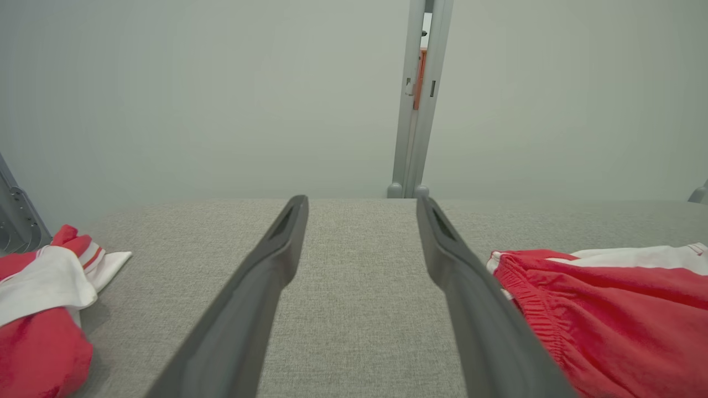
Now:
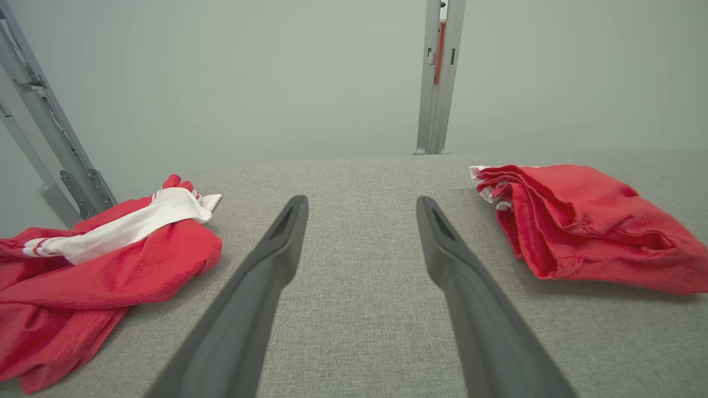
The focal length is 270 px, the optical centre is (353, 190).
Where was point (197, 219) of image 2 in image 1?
[69, 306]
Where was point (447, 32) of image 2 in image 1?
[427, 61]
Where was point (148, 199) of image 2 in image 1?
[30, 257]
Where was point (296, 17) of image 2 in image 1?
[262, 33]
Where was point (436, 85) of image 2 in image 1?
[415, 111]
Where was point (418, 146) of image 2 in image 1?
[393, 180]
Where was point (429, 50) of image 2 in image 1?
[408, 79]
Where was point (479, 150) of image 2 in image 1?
[458, 187]
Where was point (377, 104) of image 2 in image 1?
[350, 132]
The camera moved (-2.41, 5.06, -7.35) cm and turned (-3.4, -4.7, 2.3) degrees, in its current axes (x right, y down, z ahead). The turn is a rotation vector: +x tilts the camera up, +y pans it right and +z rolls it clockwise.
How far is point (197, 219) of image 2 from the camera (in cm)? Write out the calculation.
Same point in image 1: (69, 306)
Lens distortion: too large to triangulate
Depth: about 27.6 cm
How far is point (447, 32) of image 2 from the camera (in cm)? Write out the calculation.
Same point in image 1: (427, 61)
Lens distortion: small
Corrected for the turn = (427, 61) rotated by (3.4, 4.7, -2.3) degrees = (448, 33)
Disparity in x = 448 - 447 = 1 px, too small to triangulate
Depth: about 61.2 cm
